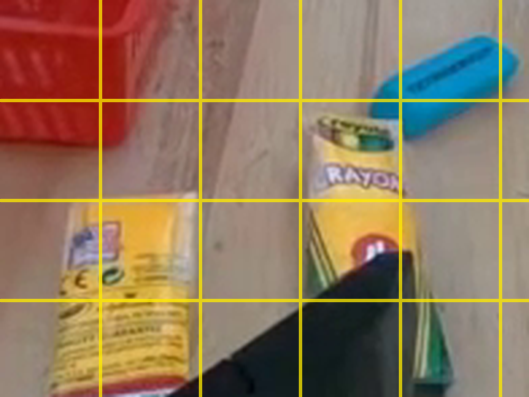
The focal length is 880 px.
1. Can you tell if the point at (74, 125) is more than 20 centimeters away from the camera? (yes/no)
yes
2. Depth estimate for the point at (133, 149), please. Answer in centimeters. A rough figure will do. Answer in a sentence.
The point at (133, 149) sits 30 centimeters from the camera.
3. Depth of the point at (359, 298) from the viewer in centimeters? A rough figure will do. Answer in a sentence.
The depth of the point at (359, 298) is 9 centimeters.
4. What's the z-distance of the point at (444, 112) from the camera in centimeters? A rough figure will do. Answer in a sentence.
In camera coordinates, the point at (444, 112) has a depth of 30 centimeters.
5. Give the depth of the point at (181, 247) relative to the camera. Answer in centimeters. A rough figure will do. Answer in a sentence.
The distance between the lens and the point at (181, 247) is 25 centimeters.
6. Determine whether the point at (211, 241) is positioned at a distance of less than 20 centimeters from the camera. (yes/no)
no
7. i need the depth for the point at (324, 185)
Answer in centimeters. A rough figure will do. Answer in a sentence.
The estimated depth of the point at (324, 185) from the camera is 26 centimeters.
